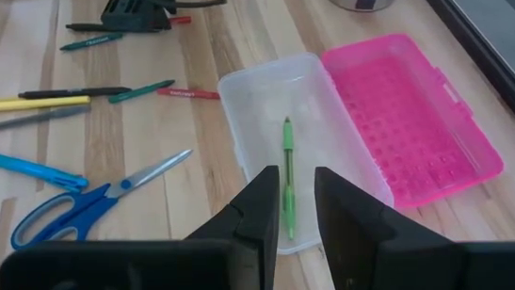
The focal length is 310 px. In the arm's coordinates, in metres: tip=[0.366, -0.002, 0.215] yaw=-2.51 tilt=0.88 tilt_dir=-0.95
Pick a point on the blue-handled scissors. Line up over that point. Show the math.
Blue-handled scissors: pixel (60, 213)
Where the gripper would land: (276, 256)
Error right in the image: about -0.232 m
Error up in the image: about 0.041 m
Image right, in the arm's axes = (cos(yaw), sin(yaw)) = (cos(-2.51), sin(-2.51)) = (-0.807, -0.590)
Image up, in the arm's axes = (-sin(yaw), cos(yaw)) = (0.590, -0.807)
Move = error right * image right + error up * image up = -0.232 * (-0.807, -0.590) + 0.041 * (0.590, -0.807) = (0.211, 0.104) m
Goal = tip + move = (0.366, -0.002) + (0.211, 0.104) = (0.577, 0.102) m
Length of the move = sqrt(0.211^2 + 0.104^2) = 0.235 m
Already lined up (within 0.02 m)? 0.235 >= 0.02, so no
